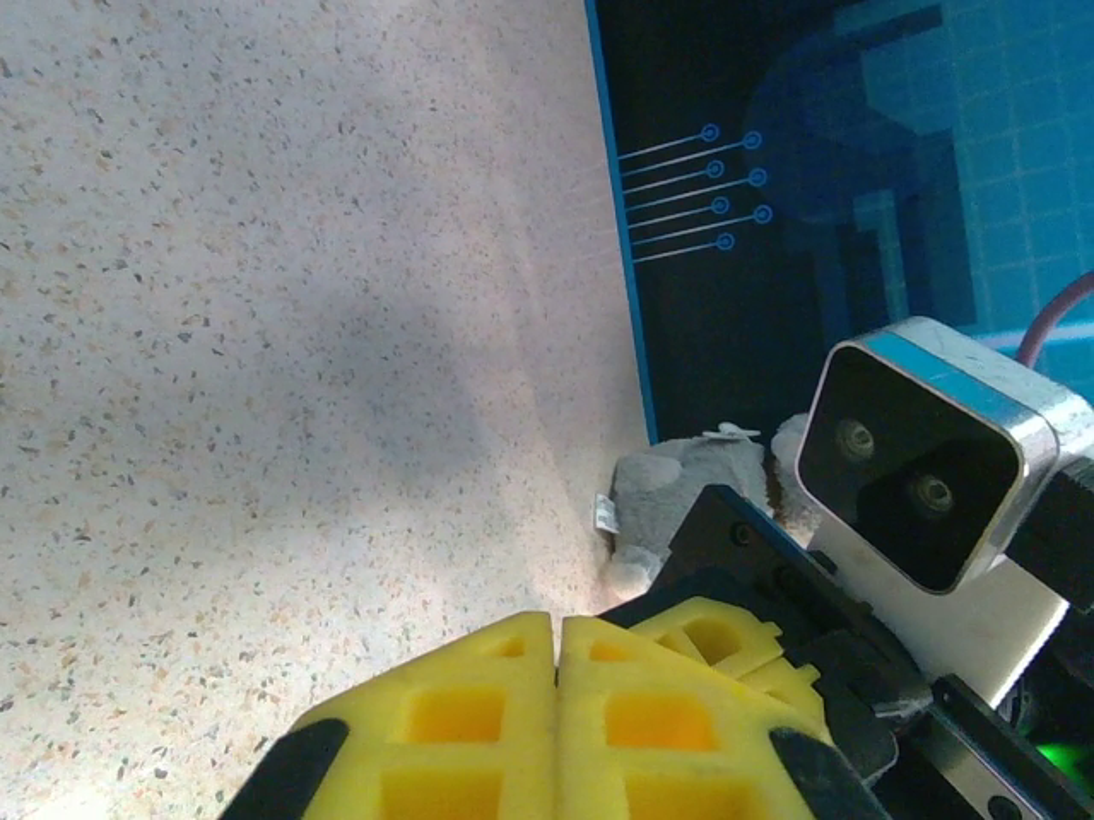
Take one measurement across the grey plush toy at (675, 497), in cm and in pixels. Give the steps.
Actual span ≈ 13.6 cm
Opposite edges: (616, 535), (760, 445)
Apparent span = √((760 - 616)² + (535 - 445)²) = 170 px
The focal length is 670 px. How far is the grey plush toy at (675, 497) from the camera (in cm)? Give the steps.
Depth = focal length · actual span / apparent span = 670 · 13.6 / 170 = 53.6 cm
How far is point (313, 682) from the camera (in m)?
0.233
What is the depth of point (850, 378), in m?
0.133
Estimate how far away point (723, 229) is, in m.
0.664
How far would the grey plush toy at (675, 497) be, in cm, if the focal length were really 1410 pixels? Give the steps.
Depth = focal length · actual span / apparent span = 1410 · 13.6 / 170 = 112.8 cm
